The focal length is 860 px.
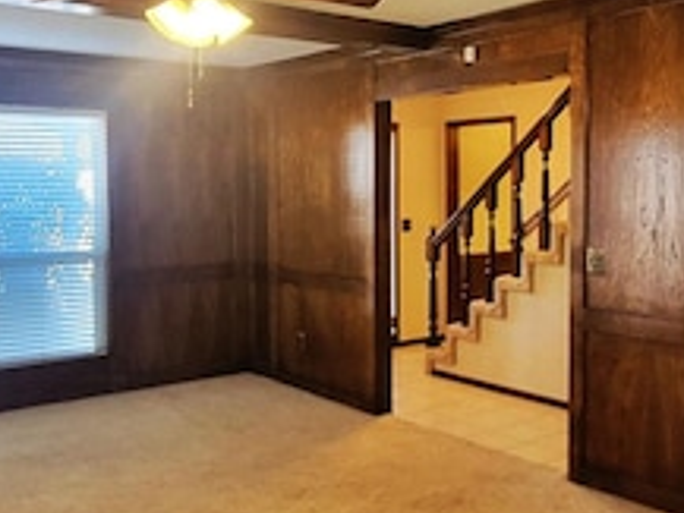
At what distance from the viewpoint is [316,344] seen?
19.3 feet

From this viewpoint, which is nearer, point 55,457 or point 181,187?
point 55,457

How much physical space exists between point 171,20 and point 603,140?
79.7 inches

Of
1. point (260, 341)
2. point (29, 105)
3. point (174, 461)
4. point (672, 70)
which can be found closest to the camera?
point (672, 70)

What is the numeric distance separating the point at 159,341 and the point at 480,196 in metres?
2.54

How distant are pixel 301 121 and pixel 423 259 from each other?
89.4 inches

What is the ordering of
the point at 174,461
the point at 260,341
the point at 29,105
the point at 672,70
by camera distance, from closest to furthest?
1. the point at 672,70
2. the point at 174,461
3. the point at 29,105
4. the point at 260,341

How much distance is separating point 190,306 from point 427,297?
7.53 ft

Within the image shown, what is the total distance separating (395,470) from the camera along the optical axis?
4266 millimetres

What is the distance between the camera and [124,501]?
3.88m

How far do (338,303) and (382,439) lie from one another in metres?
1.13

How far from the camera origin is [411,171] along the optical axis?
7489 mm

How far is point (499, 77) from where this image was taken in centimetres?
438

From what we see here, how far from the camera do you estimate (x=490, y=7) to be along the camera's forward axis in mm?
4204

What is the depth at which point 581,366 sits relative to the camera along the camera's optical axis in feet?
13.3

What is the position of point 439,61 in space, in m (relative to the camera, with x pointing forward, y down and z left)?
(4.72, -1.10, -0.55)

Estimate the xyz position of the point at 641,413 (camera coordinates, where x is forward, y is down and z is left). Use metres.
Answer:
(3.81, 0.69, -1.33)

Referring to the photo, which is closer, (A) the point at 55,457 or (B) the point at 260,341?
(A) the point at 55,457

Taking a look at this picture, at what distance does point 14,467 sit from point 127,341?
1.67 metres

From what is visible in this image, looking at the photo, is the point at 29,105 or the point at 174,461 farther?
the point at 29,105

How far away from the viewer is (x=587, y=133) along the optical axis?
3.91 meters

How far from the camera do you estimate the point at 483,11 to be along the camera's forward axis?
169 inches

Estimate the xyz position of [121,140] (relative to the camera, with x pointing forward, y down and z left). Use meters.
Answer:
(5.83, -0.80, 1.49)
